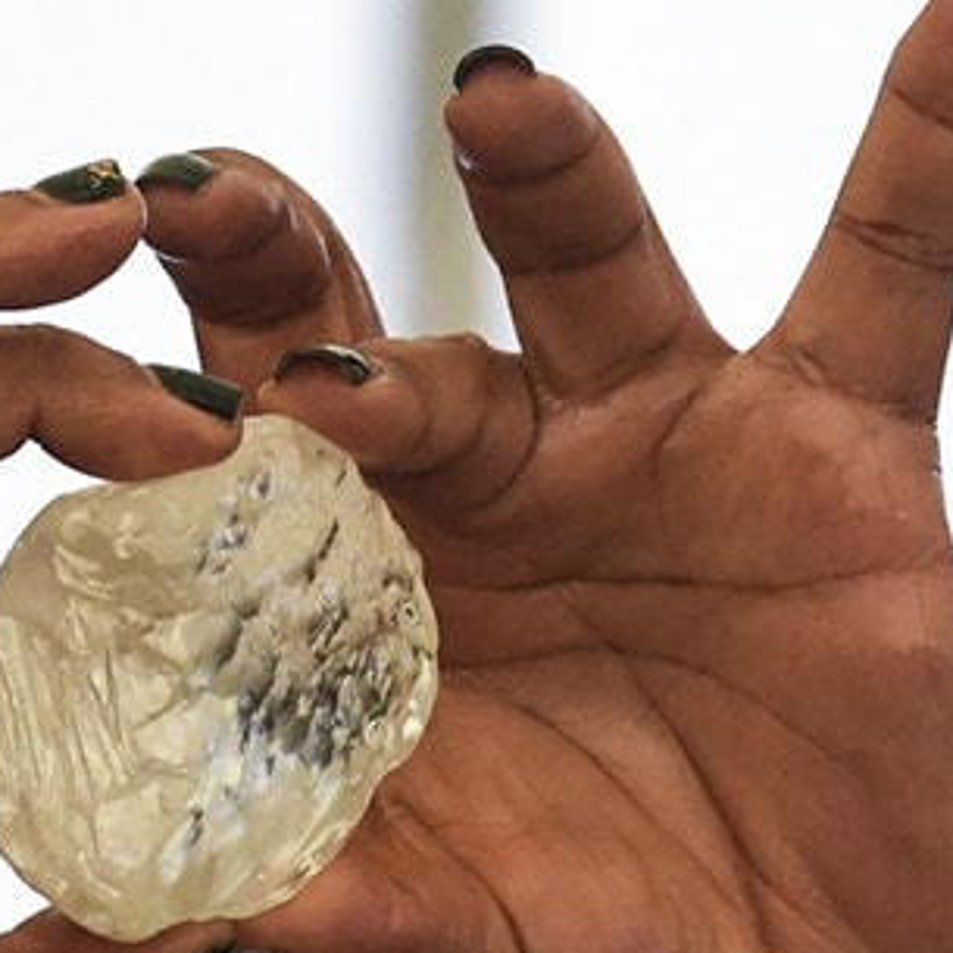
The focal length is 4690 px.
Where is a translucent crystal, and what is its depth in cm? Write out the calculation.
Position in the image: (192, 685)
Edge pixels: (23, 873), (367, 485)
Size in pixels = sqrt((367 - 23)**2 + (873 - 485)**2) = 519 px
Real size ~ 6.8 cm
Depth = focal length * real size / size in pixels = 4690 * 6.8 / 519 = 61.4 cm
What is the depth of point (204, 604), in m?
0.613
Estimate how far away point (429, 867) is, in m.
0.621
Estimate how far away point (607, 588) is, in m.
0.646
